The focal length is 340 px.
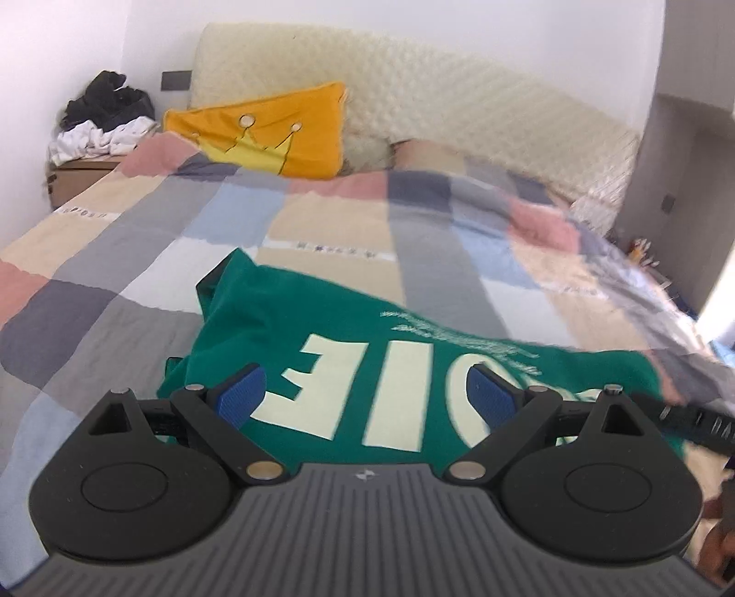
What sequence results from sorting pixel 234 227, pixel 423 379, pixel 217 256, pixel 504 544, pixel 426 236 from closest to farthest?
pixel 504 544, pixel 423 379, pixel 217 256, pixel 234 227, pixel 426 236

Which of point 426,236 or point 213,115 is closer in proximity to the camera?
point 426,236

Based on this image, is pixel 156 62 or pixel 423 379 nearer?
pixel 423 379

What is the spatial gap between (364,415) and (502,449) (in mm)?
164

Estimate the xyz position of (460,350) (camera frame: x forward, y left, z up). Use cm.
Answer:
(30.0, -8.3, -5.5)

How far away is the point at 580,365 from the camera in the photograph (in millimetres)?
350

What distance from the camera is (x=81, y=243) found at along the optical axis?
46.1cm

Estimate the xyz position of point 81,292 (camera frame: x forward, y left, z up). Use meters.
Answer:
(0.365, 0.407, -0.005)

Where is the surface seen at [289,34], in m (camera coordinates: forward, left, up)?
(0.933, 0.272, 0.881)

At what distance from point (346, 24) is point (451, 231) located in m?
0.869

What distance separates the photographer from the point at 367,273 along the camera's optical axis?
576 mm

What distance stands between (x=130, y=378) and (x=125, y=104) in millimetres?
1311

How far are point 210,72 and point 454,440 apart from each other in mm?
1340

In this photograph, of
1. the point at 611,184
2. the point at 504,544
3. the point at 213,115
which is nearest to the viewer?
the point at 504,544

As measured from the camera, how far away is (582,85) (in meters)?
1.009

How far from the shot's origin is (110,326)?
1.103ft

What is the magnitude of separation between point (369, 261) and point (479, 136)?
78.3cm

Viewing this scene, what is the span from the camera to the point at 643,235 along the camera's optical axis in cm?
125.3

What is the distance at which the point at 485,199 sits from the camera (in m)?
0.863

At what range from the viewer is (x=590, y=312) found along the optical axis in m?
0.640

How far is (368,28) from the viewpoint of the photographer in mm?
970

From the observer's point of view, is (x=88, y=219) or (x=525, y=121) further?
(x=525, y=121)

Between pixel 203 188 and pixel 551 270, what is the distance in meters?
0.872
